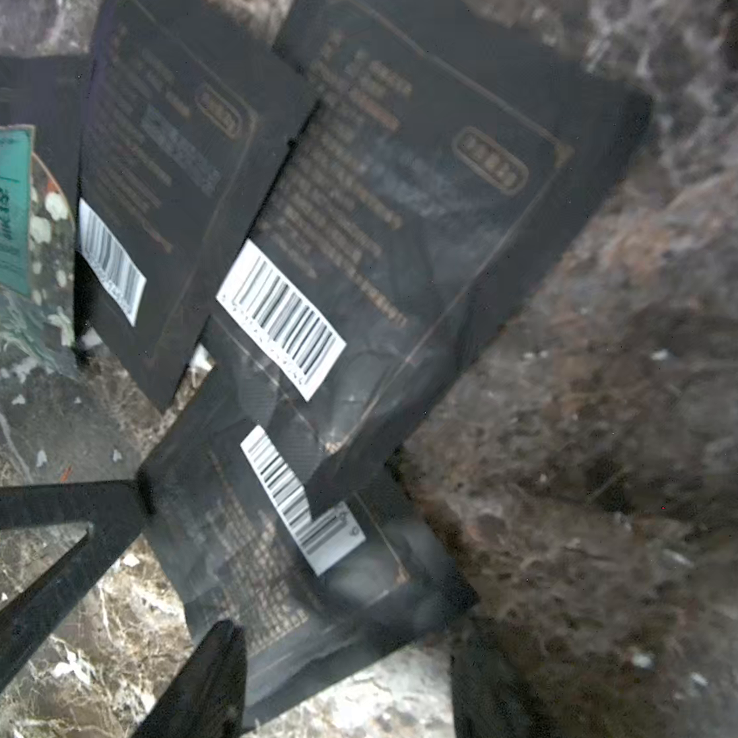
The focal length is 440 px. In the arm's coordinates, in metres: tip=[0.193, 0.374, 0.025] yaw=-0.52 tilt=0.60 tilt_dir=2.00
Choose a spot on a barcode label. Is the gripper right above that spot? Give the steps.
Barcode label: pixel (325, 538)
Where the gripper would land: (363, 613)
Offset right in the picture ≈ -0.011 m
Offset up in the picture ≈ 0.015 m
Picture right, in the arm's axes = (cos(yaw), sin(yaw)) = (cos(-0.52), sin(-0.52)) = (0.868, -0.497)
Picture up, in the arm's axes = (-sin(yaw), cos(yaw)) = (0.497, 0.868)
Move = offset right × picture right + offset up × picture up = -0.011 × (0.868, -0.497) + 0.015 × (0.497, 0.868) = (-0.002, 0.018) m
Goal = tip + move = (0.193, 0.374) + (-0.002, 0.018) = (0.191, 0.392) m
Distance to move = √((-0.002)² + 0.018²) = 0.018 m
Lined up (within 0.02 m)? 0.018 < 0.02, so yes
